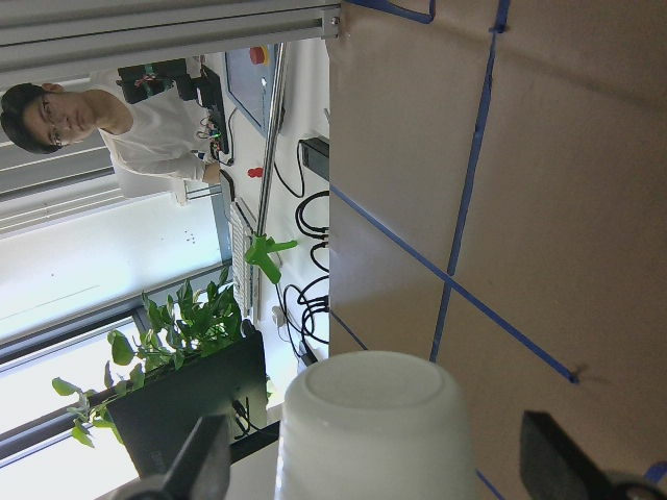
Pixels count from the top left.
the spot at (254, 128) depth estimate ... 100.6 centimetres
the spot at (435, 35) depth estimate ... 42.5 centimetres
the spot at (412, 319) depth estimate ... 61.3 centimetres
the spot at (122, 147) depth estimate ... 150.3 centimetres
the spot at (301, 306) depth estimate ... 113.0 centimetres
the spot at (370, 126) depth estimate ... 55.0 centimetres
depth reading for the spot at (366, 344) ... 74.8 centimetres
real distance the spot at (412, 319) to the spot at (122, 147) ... 124.3 centimetres
